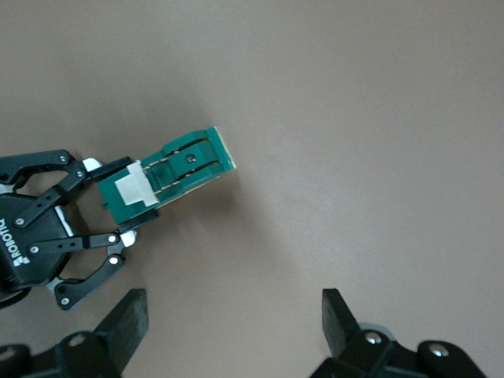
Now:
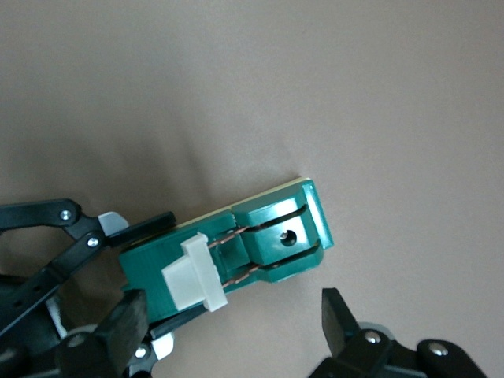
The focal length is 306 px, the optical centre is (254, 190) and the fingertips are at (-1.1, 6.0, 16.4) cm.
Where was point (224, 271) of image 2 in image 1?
[157, 185]
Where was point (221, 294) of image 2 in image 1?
[152, 196]
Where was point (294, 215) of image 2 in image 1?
[192, 143]
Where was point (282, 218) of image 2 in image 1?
[184, 146]
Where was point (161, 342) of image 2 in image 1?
[126, 235]
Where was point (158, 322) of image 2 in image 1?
[123, 222]
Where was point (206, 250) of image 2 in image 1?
[140, 169]
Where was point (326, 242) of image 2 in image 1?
[228, 165]
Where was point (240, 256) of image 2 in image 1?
[168, 176]
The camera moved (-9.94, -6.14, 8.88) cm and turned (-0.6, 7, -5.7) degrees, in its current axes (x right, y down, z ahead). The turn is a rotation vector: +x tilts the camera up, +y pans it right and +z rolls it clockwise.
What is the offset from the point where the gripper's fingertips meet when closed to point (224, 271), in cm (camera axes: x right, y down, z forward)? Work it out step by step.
In image 1: (157, 185)
Lens distortion: small
Without the rotation = (157, 185) rotated by (0.6, -7, 5.7) degrees = (115, 169)
Parallax in x = 115 - 224 = -109 px
Pixels from centre = 115 - 254 = -139 px
Depth = (focal length * move right - pixels from centre * move ahead) / parallax = (306 * (-9.94) - (-139) * 8.88) / (-109) = (-3041.64 - (-1234.32)) / (-109) = -1807.32 / (-109) = 16.6 cm
Right of the camera = (x - centre x) * depth / focal length = (224 - 254) * 16.6 / 306 = -1.6 cm
Down from the camera = (y - centre y) * depth / focal length = (271 - 190) * 16.6 / 306 = 4.4 cm
From the fingertips = (right, down, depth) - fingertips = (-1.6, 4.4, 16.6) - (-1.1, 6.0, 16.4) = (-0.5, -1.6, 0.2) cm
Would the fingertips close on that exact spot? maybe
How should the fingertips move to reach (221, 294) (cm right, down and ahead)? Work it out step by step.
In image 1: (152, 196)
Lens distortion: small
Without the rotation = (152, 196) rotated by (0.6, -7, 5.7) degrees = (109, 180)
Parallax in y = 180 - 294 = -114 px
Pixels from centre = 180 - 190 = -10 px
Depth = (focal length * move down - pixels from centre * move ahead) / parallax = (306 * (-6.14) - (-10) * 8.88) / (-114) = (-1878.84 - (-88.8)) / (-114) = -1790.04 / (-114) = 15.7 cm
Right of the camera = (x - centre x) * depth / focal length = (221 - 254) * 15.7 / 306 = -1.7 cm
Down from the camera = (y - centre y) * depth / focal length = (294 - 190) * 15.7 / 306 = 5.3 cm
From the fingertips = (right, down, depth) - fingertips = (-1.7, 5.3, 15.7) - (-1.1, 6.0, 16.4) = (-0.6, -0.7, -0.7) cm
Would the fingertips close on that exact spot? yes
